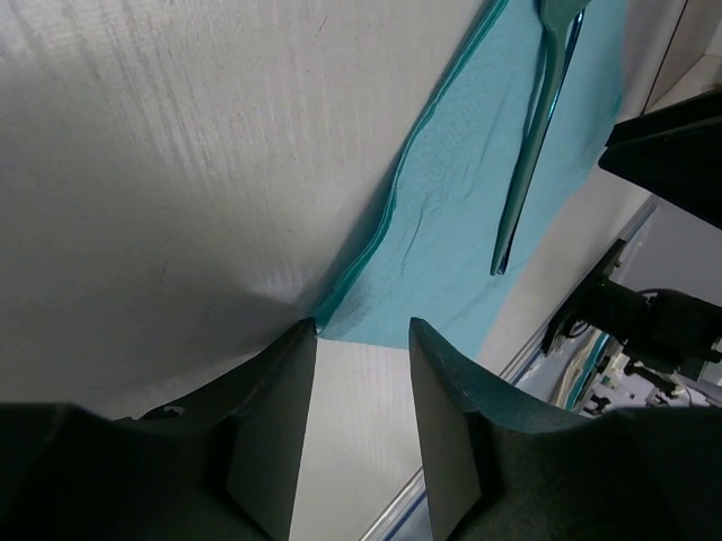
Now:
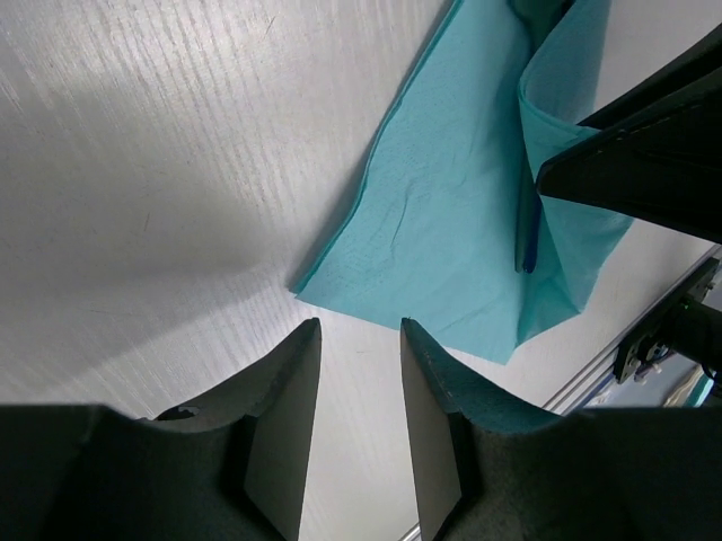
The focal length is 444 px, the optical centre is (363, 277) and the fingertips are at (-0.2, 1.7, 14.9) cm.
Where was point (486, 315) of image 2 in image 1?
[462, 318]
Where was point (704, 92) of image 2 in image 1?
out of view
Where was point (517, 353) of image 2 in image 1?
[482, 346]
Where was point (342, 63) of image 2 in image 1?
[385, 71]
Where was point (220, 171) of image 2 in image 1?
[250, 203]
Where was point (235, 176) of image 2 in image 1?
[265, 207]
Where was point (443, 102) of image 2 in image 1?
[469, 110]
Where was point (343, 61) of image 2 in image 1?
[386, 68]
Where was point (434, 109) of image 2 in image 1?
[460, 119]
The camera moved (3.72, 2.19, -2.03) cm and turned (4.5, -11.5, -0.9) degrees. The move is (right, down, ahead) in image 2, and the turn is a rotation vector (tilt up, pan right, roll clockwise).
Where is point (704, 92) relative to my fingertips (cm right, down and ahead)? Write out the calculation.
Match in image 1: out of view, so can't triangulate
Depth ≈ 13.9 cm
Right of the camera ≈ 10.8 cm
Down from the camera ≈ -5.9 cm
Offset = (right, down, depth) − fingertips = (10.8, -5.9, 13.9) − (-0.2, 1.7, 14.9) = (11.0, -7.6, -1.0) cm
Would the fingertips close on that exact spot? no
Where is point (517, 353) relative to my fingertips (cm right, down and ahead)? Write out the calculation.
Match in image 1: (482, 346)
Lens distortion: small
Corrected for the turn = (482, 346) rotated by (-4.5, 11.5, 0.9) degrees = (586, 392)
Shift in x = 586 − 517 = 69 px
Pixels from centre = 586 − 363 = 223 px
Depth = (focal length × move right − pixels from centre × move ahead) ÷ shift = (444 × 3.72 − 223 × (-2.03)) ÷ 69 = (1651.68 − (-452.69)) ÷ 69 = 2104.37 ÷ 69 = 30.5 cm
Right of the camera = (x − centre x) × depth ÷ focal length = (517 − 363) × 30.5 ÷ 444 = 10.6 cm
Down from the camera = (y − centre y) × depth ÷ focal length = (353 − 277) × 30.5 ÷ 444 = 5.2 cm
Offset = (right, down, depth) − fingertips = (10.6, 5.2, 30.5) − (-0.2, 1.7, 14.9) = (10.8, 3.5, 15.6) cm
Would the fingertips close on that exact spot? no
